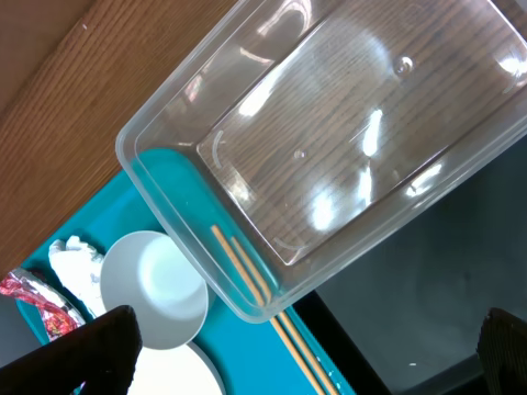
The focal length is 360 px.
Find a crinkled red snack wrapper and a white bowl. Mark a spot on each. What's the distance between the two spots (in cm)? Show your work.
Crinkled red snack wrapper: pixel (21, 285), depth: about 39.2 cm
White bowl: pixel (153, 281), depth: about 37.9 cm
Gap across the image: about 15.4 cm
Depth gap = 39.2 - 37.9 = 1.3 cm
Total distance = sqrt(gap across the image^2 + depth gap^2) = sqrt(15.4^2 + 1.3^2) = 15.5 cm
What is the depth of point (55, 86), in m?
0.402
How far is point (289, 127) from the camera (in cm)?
34.1
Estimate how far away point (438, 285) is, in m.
0.323
